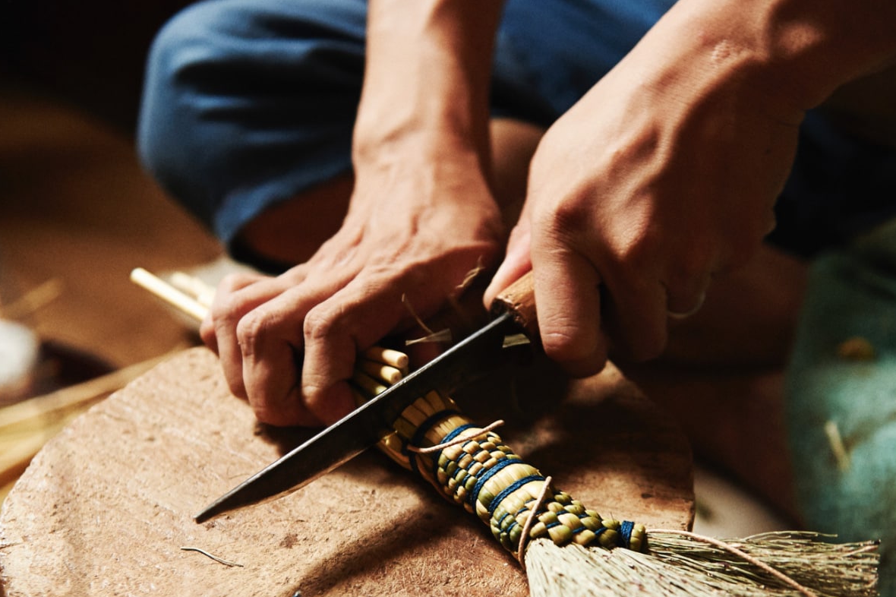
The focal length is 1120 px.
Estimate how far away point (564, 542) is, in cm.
40.8
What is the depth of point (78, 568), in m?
0.414
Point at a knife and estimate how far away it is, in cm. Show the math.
Pixel: (395, 402)
Endpoints: (199, 519), (533, 308)
Size in pixels = sqrt((533 - 199)**2 + (519 - 308)**2) = 395 px
Actual size ~ 15.9 cm
Depth = focal length * actual size / size in pixels = 1120 * 15.9 / 395 = 45.1 cm
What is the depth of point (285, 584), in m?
0.410
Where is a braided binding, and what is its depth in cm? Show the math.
Pixel: (497, 480)
Endpoints: (397, 423), (643, 551)
Size in pixels = sqrt((643 - 397)**2 + (551 - 423)**2) = 277 px
Actual size ~ 10.7 cm
Depth = focal length * actual size / size in pixels = 1120 * 10.7 / 277 = 43.3 cm
